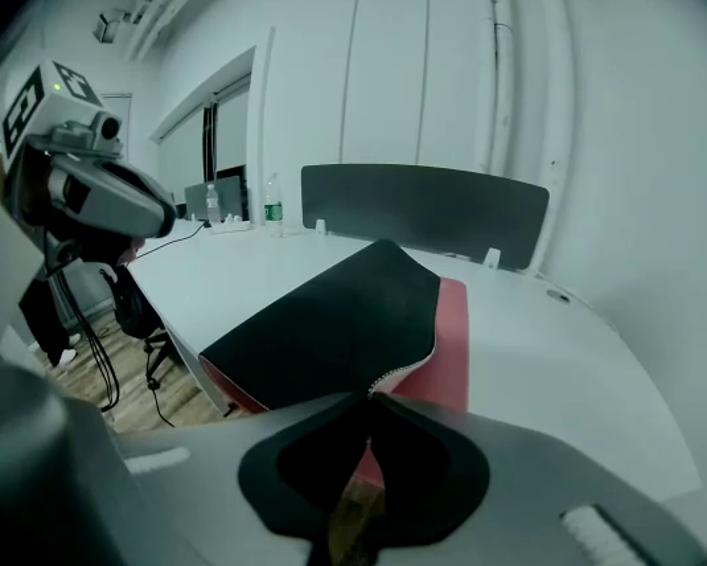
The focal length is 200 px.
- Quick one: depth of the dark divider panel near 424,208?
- approximately 55.0cm
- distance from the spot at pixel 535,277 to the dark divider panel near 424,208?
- approximately 40.3cm
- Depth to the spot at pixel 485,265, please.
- approximately 51.2cm
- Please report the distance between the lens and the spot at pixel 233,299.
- approximately 31.9cm
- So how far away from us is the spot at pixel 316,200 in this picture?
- approximately 71.8cm
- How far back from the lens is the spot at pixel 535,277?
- approximately 46.7cm
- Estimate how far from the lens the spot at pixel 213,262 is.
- approximately 48.3cm
